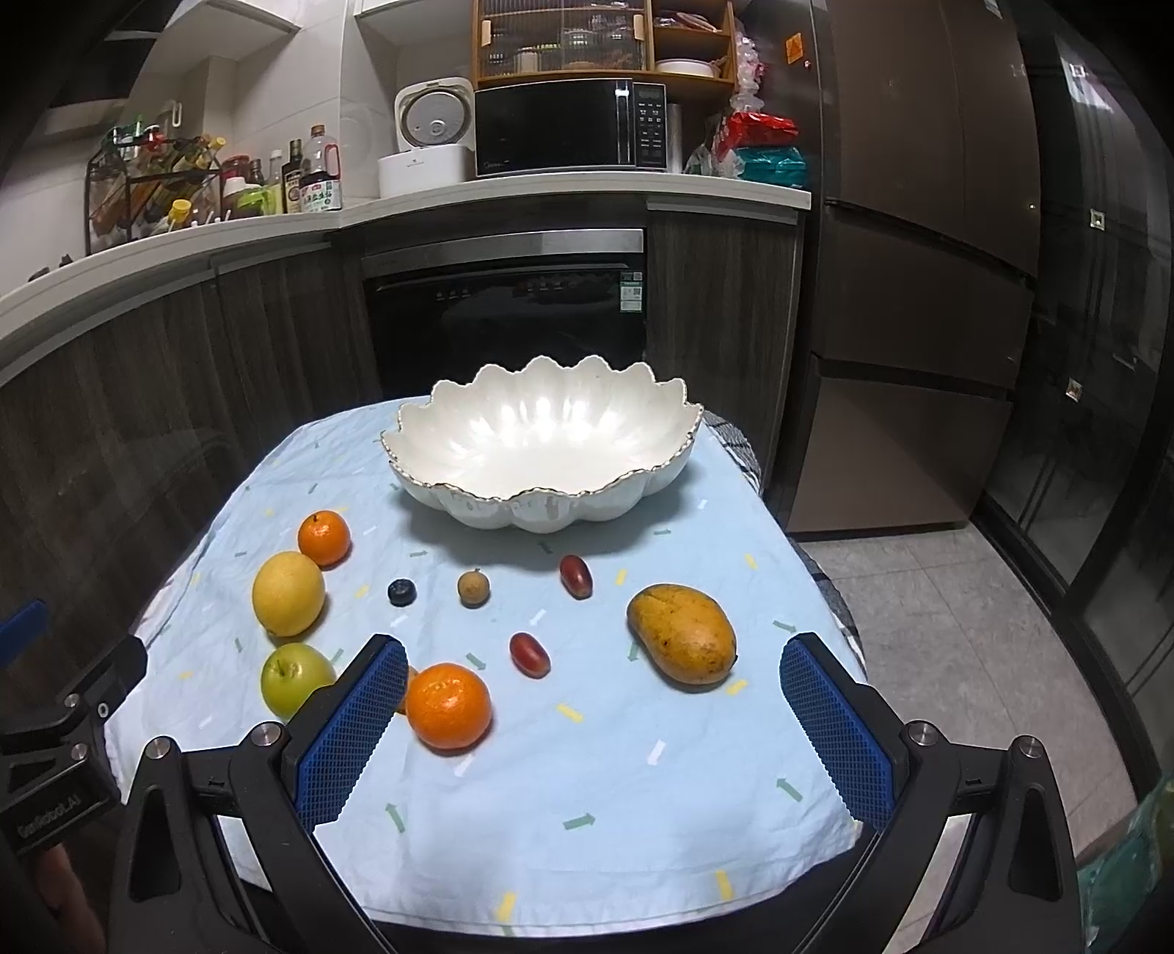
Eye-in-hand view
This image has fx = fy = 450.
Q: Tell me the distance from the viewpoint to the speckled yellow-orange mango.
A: Approx. 23.1 centimetres.
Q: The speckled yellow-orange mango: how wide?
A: Approx. 4.7 centimetres.
